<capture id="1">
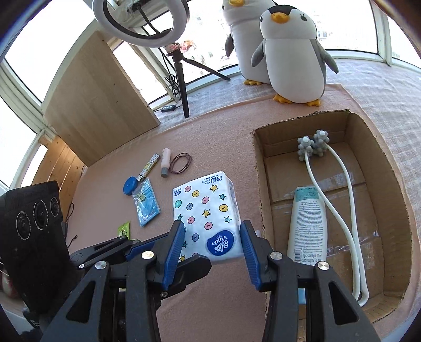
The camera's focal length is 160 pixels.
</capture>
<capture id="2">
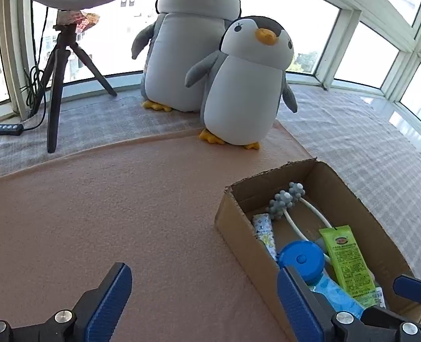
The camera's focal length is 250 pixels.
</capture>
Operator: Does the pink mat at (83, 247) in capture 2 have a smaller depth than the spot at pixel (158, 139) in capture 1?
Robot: Yes
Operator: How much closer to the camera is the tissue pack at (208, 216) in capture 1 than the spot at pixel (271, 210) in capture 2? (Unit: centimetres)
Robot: 16.6
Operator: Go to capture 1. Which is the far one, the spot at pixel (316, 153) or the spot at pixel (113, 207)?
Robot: spot at pixel (113, 207)
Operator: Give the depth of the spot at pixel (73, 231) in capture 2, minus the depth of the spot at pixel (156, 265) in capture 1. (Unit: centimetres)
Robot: 17.1
